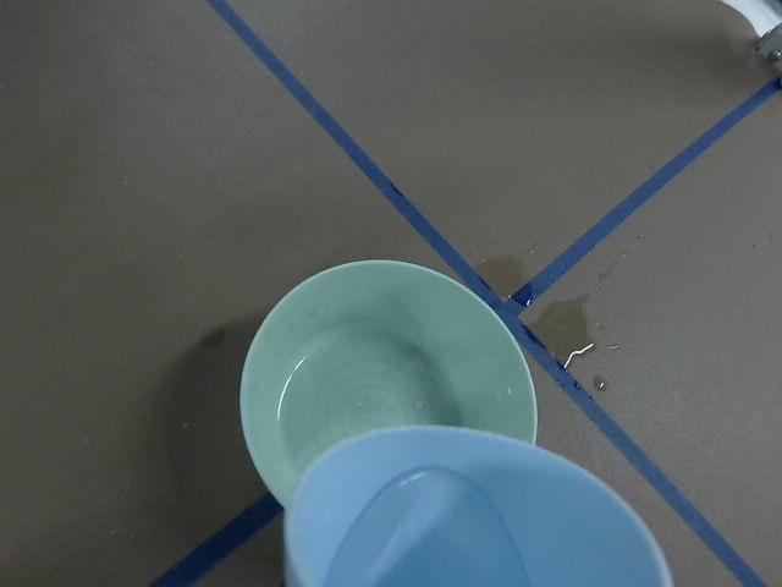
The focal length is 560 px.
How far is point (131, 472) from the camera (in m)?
0.231
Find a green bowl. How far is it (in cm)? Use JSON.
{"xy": [375, 345], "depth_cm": 27.4}
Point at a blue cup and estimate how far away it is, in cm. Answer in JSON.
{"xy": [411, 506], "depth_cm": 16.8}
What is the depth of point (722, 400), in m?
0.315
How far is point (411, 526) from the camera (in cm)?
16.8
